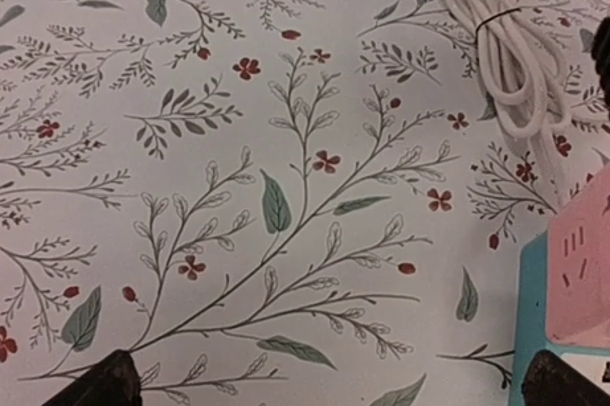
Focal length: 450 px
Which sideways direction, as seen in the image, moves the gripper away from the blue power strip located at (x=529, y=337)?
Left
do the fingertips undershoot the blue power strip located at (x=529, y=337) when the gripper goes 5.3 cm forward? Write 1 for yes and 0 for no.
1
